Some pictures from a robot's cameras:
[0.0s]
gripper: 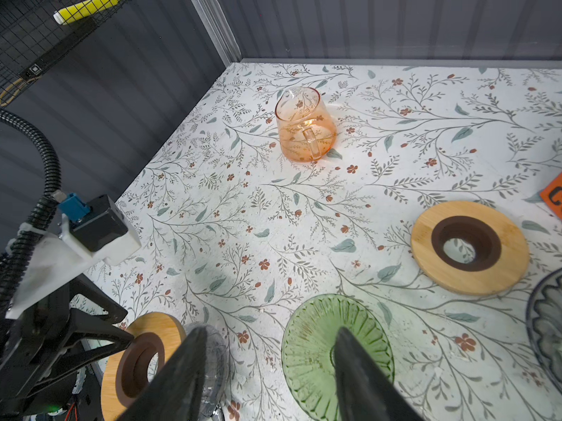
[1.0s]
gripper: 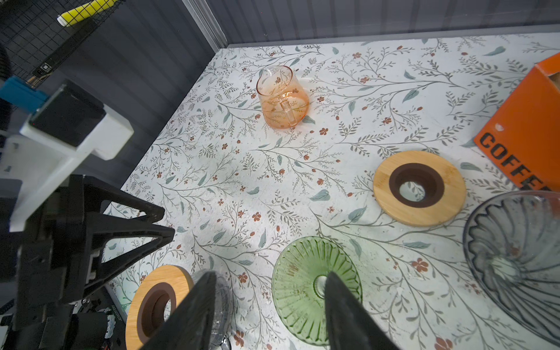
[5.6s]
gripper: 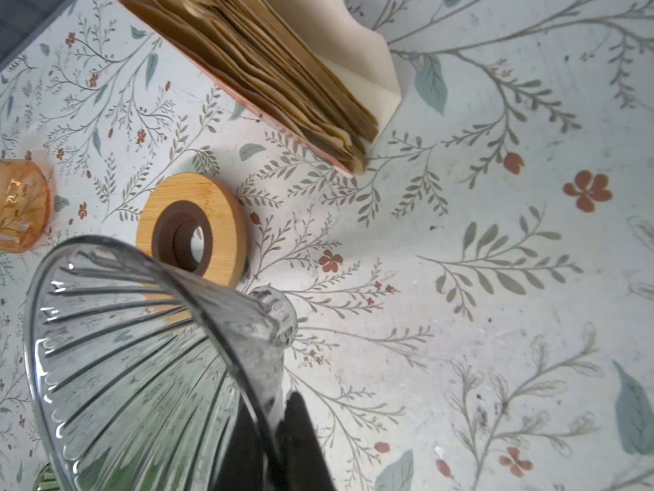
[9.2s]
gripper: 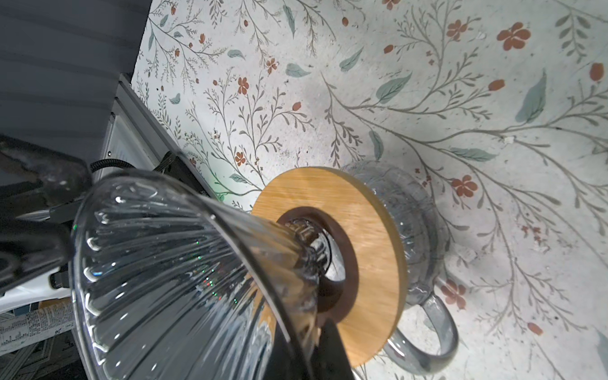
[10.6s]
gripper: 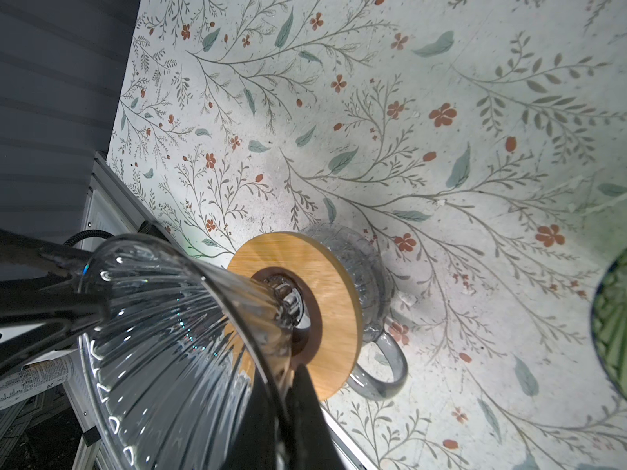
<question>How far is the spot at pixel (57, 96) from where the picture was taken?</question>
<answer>36.8 cm</answer>
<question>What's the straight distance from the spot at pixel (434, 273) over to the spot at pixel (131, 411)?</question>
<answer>21.7 cm</answer>
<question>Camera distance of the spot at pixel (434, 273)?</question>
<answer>22.5 cm</answer>
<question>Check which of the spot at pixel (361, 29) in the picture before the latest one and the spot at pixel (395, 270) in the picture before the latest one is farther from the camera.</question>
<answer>the spot at pixel (361, 29) in the picture before the latest one</answer>
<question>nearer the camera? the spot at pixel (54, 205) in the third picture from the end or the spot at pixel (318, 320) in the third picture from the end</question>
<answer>the spot at pixel (318, 320) in the third picture from the end</answer>
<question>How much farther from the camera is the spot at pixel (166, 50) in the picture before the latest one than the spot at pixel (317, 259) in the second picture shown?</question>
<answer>17.6 cm</answer>
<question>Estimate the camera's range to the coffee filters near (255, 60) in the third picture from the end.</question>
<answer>13.6 cm</answer>
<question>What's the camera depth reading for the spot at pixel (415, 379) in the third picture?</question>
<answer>19.0 cm</answer>
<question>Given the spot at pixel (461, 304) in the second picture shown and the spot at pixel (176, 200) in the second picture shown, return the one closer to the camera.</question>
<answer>the spot at pixel (461, 304) in the second picture shown</answer>
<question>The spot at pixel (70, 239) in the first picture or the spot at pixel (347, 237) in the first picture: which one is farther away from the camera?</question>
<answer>the spot at pixel (347, 237) in the first picture</answer>
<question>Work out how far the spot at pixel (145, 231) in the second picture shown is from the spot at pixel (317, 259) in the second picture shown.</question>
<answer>19.5 cm</answer>
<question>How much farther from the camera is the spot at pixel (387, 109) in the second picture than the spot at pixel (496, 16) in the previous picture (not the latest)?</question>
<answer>15.9 cm</answer>
